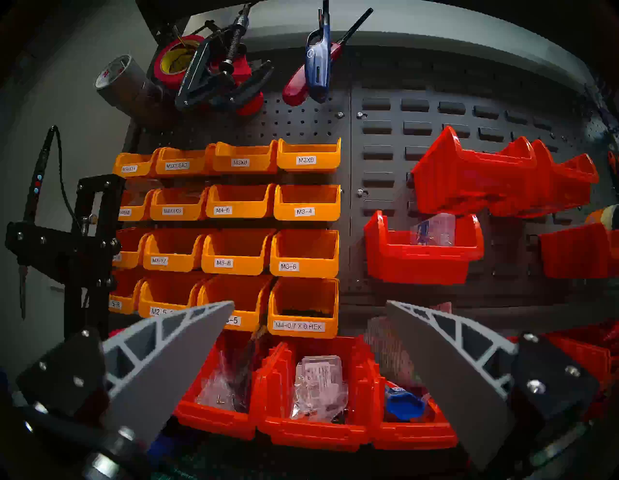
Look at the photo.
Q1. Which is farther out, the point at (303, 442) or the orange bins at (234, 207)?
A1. the orange bins at (234, 207)

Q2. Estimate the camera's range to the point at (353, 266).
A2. 38.1 centimetres

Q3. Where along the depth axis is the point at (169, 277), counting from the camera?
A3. 37.1 centimetres

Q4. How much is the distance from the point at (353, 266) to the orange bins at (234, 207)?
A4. 20.6 centimetres

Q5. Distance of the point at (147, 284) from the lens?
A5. 34.2 centimetres

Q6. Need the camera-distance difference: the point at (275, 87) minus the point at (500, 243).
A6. 8.5 centimetres

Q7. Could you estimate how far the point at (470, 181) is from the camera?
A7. 24.1 centimetres

